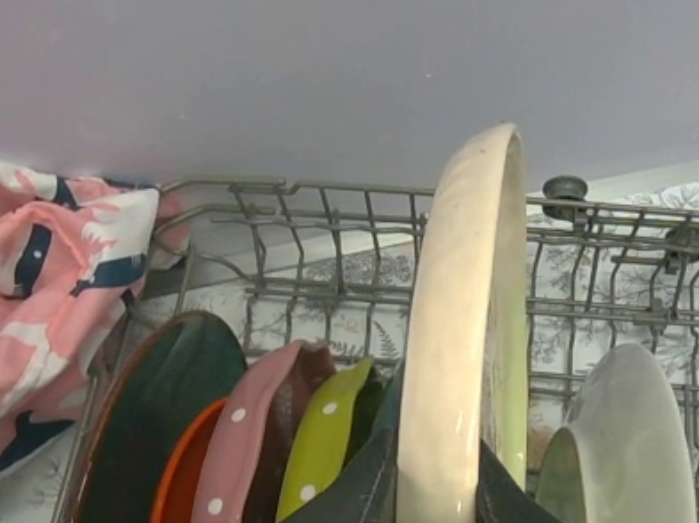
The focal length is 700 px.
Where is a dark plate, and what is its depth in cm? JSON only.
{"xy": [187, 367], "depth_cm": 33.4}
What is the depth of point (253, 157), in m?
0.452
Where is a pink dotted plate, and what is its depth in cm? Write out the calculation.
Pixel: (242, 472)
Edge pixels: (213, 436), (284, 464)
Apparent size = sqrt((284 - 213)^2 + (464 - 436)^2) = 76 px
Physical size ≈ 3.2 cm
Distance = focal length * physical size / apparent size = 700 * 3.2 / 76 = 29.5 cm
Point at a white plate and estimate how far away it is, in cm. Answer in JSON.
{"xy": [618, 481], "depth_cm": 28.4}
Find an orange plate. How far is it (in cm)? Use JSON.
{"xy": [175, 495], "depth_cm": 32.1}
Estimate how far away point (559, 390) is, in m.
0.490
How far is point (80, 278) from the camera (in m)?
0.388
